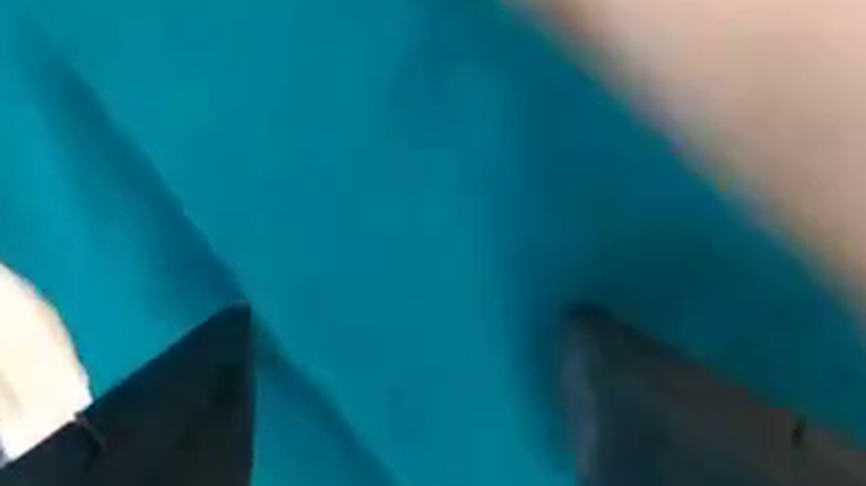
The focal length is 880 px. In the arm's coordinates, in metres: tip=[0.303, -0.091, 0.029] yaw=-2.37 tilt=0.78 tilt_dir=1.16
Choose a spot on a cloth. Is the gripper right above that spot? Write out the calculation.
Cloth: pixel (365, 203)
Spot straight below the gripper: (572, 215)
Error right in the image ≈ -0.038 m
Error up in the image ≈ -0.015 m
Image right, in the arm's axes = (cos(yaw), sin(yaw)) = (cos(-2.37), sin(-2.37)) = (-0.717, -0.697)
Image up, in the arm's axes = (-sin(yaw), cos(yaw)) = (0.697, -0.717)
Move = error right * image right + error up * image up = -0.038 * (-0.717, -0.697) + (-0.015) * (0.697, -0.717) = (0.017, 0.037) m
Goal = tip + move = (0.303, -0.091) + (0.017, 0.037) = (0.320, -0.054) m
Distance to move = sqrt(0.017^2 + 0.037^2) = 0.041 m
Lined up (within 0.02 m)? 0.041 >= 0.02, so no
